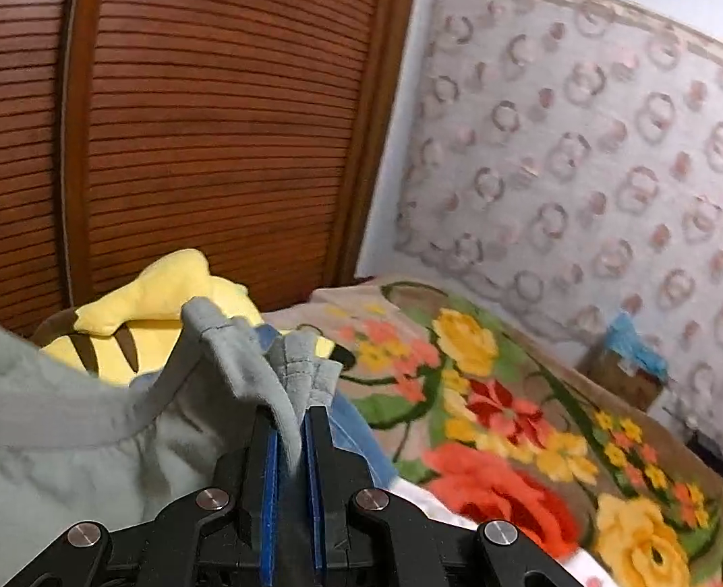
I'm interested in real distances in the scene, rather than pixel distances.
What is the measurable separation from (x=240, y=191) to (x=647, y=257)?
1.390 metres

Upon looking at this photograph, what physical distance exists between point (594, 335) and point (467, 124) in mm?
981

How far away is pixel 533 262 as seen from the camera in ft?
5.321

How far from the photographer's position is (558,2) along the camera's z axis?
1298 mm

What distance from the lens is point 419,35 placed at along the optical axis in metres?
1.655

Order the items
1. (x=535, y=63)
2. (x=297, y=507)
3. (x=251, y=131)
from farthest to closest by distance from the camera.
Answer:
1. (x=535, y=63)
2. (x=251, y=131)
3. (x=297, y=507)

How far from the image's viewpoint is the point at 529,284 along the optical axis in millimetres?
1648

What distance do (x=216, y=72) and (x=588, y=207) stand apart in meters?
1.335

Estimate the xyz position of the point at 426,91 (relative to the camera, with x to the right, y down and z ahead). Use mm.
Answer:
(313, -885, 1757)

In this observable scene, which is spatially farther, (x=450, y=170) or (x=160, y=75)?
(x=450, y=170)

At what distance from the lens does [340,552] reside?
66 millimetres

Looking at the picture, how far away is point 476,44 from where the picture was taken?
1560 millimetres

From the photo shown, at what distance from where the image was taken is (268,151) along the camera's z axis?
975 millimetres

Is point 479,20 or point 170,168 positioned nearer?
point 170,168

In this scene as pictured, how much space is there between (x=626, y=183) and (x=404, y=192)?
3.268 ft

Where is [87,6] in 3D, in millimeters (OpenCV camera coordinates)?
(-415, -482, 479)

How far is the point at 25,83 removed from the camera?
1.523 feet

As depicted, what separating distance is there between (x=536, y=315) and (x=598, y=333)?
27.3 cm

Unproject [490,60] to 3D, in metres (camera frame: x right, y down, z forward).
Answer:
(0.566, -0.952, 1.549)

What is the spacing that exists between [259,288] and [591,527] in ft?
3.213

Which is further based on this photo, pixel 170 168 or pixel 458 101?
pixel 458 101

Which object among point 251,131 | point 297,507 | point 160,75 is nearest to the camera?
point 297,507

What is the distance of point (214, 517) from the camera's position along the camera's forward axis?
6.7cm
